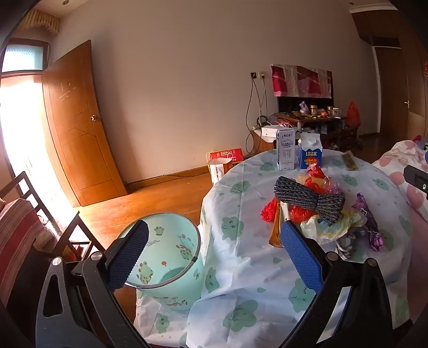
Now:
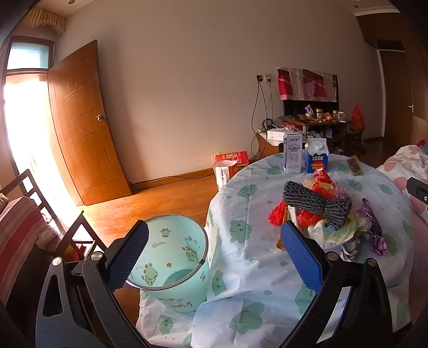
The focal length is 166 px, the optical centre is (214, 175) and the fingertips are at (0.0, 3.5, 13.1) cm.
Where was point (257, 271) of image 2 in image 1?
[249, 268]
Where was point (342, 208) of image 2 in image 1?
[335, 203]
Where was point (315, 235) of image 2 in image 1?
[308, 231]
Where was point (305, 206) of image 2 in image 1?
[297, 201]
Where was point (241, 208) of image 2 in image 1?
[234, 204]
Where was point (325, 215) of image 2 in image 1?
[317, 211]
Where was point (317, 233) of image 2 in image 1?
[310, 229]
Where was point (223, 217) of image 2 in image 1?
[215, 214]
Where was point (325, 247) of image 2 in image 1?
[319, 243]
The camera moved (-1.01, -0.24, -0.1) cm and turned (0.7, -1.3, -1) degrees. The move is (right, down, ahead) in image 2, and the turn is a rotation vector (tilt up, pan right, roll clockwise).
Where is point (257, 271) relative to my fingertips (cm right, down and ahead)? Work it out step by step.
Match in image 1: (249, 268)
Lens distortion: too large to triangulate
Estimated depth ~ 22.5 cm
Right of the camera ~ 6.8 cm
Down from the camera ~ 15.1 cm
Offset = (right, down, depth) - fingertips = (6.8, 15.1, 22.5) - (0.0, 3.5, 13.1) = (6.8, 11.6, 9.4) cm
Between the fingers? no
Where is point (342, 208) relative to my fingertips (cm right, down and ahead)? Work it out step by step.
Match in image 1: (335, 203)
Lens distortion: too large to triangulate
Estimated depth ~ 18.3 cm
Right of the camera ~ 18.7 cm
Down from the camera ~ 4.7 cm
Offset = (right, down, depth) - fingertips = (18.7, 4.7, 18.3) - (0.0, 3.5, 13.1) = (18.7, 1.2, 5.2) cm
Between the fingers? no
